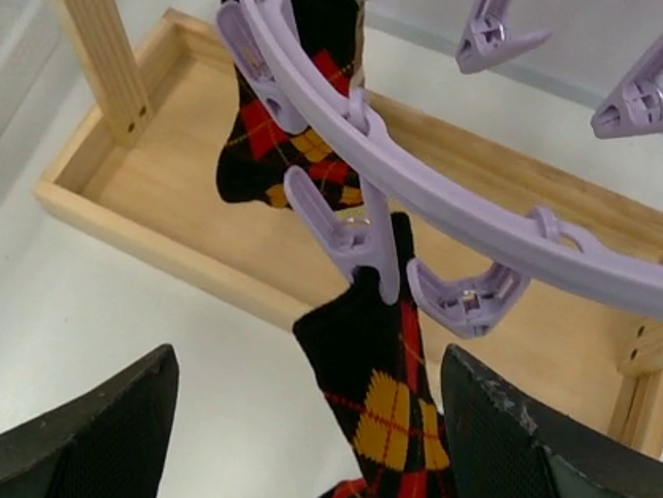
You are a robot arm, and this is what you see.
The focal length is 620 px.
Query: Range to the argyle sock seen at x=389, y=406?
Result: The argyle sock seen at x=389, y=406 sits about 23.9 centimeters away.
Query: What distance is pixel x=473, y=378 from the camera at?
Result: Somewhere near 11.9 centimeters.
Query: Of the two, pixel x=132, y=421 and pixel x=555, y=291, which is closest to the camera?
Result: Pixel x=132, y=421 is nearer.
